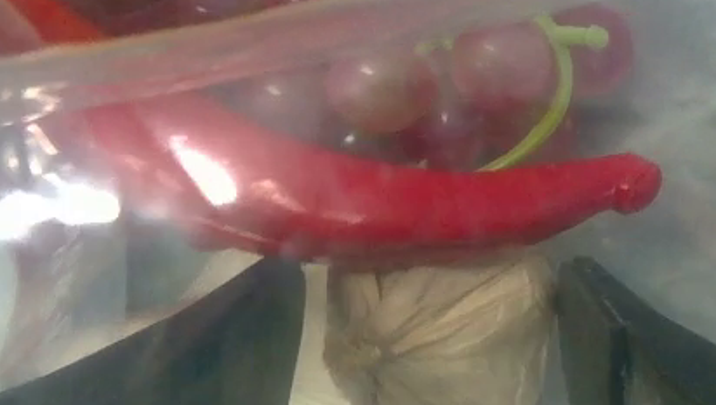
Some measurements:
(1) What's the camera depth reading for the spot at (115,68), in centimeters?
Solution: 14.0
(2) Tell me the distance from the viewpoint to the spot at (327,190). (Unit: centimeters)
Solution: 12.9
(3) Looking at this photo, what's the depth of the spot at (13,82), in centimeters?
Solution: 14.7
